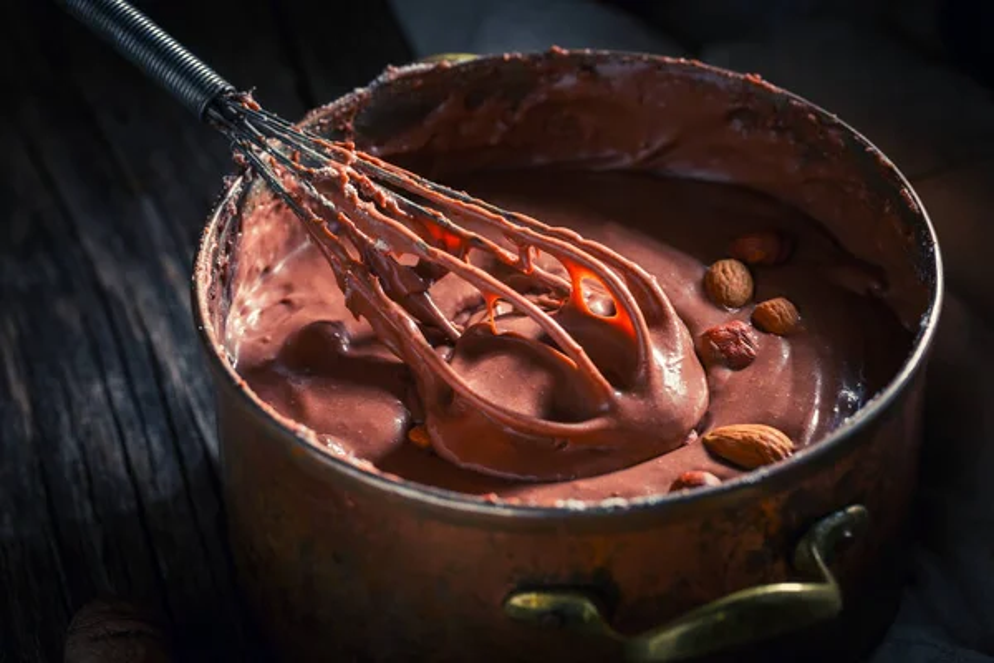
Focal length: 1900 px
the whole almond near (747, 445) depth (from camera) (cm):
49
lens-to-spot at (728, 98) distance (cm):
58
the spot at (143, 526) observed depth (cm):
61
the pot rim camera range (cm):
44
